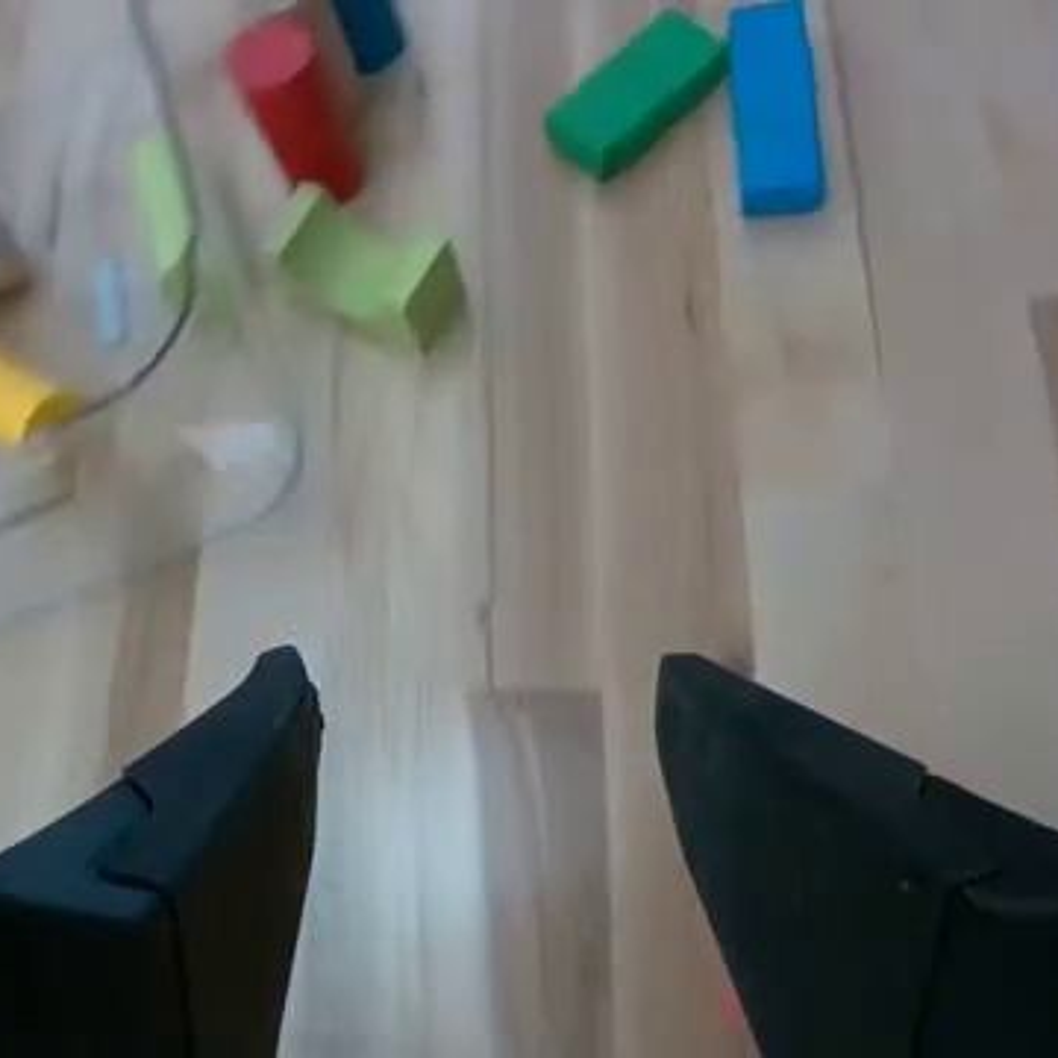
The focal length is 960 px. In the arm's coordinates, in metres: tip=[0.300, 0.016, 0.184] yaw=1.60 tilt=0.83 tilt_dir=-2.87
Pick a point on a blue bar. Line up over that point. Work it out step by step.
Blue bar: at (777, 107)
Where the gripper would land: (604, 871)
Offset right in the image ≈ 0.081 m
Offset up in the image ≈ 0.229 m
Image right, in the arm's axes = (cos(yaw), sin(yaw)) = (cos(1.60), sin(1.60)) = (-0.029, 1.000)
Image up, in the arm's axes = (-sin(yaw), cos(yaw)) = (-1.000, -0.029)
Move = offset right × image right + offset up × image up = 0.081 × (-0.029, 1.000) + 0.229 × (-1.000, -0.029) = (-0.231, 0.074) m
Target = tip + move = (0.300, 0.016) + (-0.231, 0.074) = (0.069, 0.090) m
Length of the move = √((-0.231)² + 0.074²) = 0.243 m
Lined up before the move (within 0.02 m)? 0.243 ≥ 0.02, so no
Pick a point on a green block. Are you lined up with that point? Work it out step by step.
Green block: at (633, 92)
Where the gripper would land: (604, 871)
Offset right in the image ≈ 0.037 m
Offset up in the image ≈ 0.246 m
Image right, in the arm's axes = (cos(yaw), sin(yaw)) = (cos(1.60), sin(1.60)) = (-0.029, 1.000)
Image up, in the arm's axes = (-sin(yaw), cos(yaw)) = (-1.000, -0.029)
Move = offset right × image right + offset up × image up = 0.037 × (-0.029, 1.000) + 0.246 × (-1.000, -0.029) = (-0.247, 0.030) m
Target = tip + move = (0.300, 0.016) + (-0.247, 0.030) = (0.053, 0.046) m
Length of the move = √((-0.247)² + 0.030²) = 0.249 m
Lined up (within 0.02 m)? 0.249 ≥ 0.02, so no
